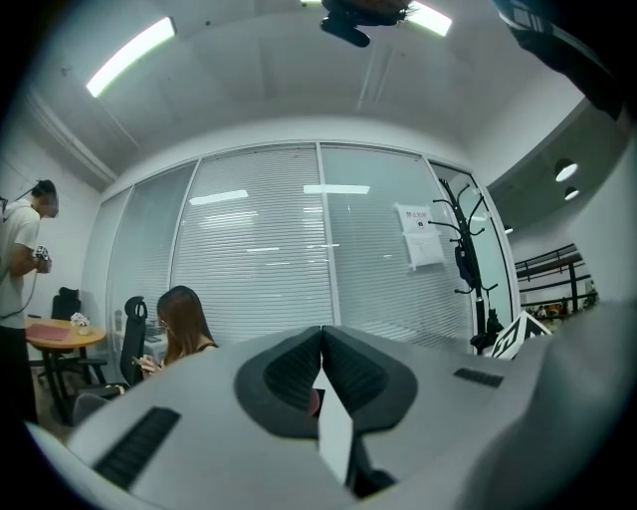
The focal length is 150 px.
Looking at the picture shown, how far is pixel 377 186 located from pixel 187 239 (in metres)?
1.41

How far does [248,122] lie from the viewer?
3.818 feet

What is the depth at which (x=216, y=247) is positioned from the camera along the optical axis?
2.735 feet

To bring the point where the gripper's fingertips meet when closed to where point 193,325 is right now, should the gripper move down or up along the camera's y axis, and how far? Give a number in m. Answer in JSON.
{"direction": "down", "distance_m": 0.278}

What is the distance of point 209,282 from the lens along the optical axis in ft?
2.55

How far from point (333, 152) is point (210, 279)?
1.29 m

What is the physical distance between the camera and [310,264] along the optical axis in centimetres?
84.7

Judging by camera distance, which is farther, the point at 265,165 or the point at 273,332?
the point at 265,165

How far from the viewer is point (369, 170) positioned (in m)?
1.06

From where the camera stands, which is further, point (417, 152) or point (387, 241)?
point (417, 152)

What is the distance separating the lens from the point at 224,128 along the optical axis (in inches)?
44.52

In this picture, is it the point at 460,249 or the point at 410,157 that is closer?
the point at 460,249

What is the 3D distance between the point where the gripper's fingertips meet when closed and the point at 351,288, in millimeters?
756

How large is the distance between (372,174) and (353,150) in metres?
0.29

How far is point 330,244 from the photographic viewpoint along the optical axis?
880 millimetres

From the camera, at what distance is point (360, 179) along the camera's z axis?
1032mm

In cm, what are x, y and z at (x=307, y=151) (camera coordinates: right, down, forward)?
(-10.7, -82.7, 108.3)

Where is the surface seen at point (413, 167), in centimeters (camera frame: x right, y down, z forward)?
(84.6, -77.8, 112.5)

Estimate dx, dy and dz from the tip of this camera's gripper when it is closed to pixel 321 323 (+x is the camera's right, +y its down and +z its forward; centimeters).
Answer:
(0.2, 32.6, 66.0)

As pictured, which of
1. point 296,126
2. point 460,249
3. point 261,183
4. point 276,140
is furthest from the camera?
point 296,126

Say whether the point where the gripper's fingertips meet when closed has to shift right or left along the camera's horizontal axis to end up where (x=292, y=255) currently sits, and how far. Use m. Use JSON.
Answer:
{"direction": "left", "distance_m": 0.169}

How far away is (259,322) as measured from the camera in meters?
0.75

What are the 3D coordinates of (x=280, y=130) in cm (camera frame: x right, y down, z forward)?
(-36.7, -112.5, 112.8)

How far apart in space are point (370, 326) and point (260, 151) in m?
1.52

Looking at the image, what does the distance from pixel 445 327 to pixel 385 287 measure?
0.56 m

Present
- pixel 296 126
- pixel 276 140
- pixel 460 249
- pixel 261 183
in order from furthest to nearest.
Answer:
pixel 296 126 → pixel 276 140 → pixel 261 183 → pixel 460 249

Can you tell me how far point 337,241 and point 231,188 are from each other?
85.4cm
